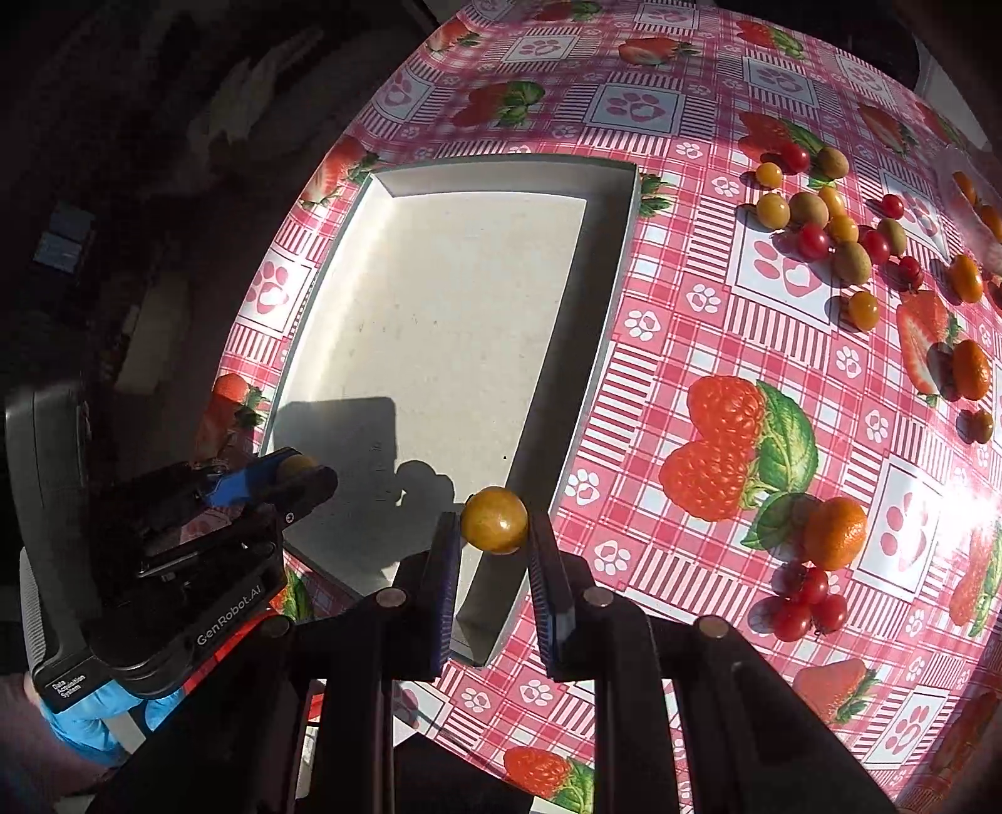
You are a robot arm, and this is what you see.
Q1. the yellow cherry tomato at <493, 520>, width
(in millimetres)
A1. 20

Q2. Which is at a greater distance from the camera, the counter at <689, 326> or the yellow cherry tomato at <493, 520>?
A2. counter

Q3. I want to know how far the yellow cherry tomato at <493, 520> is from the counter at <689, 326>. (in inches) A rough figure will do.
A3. 6

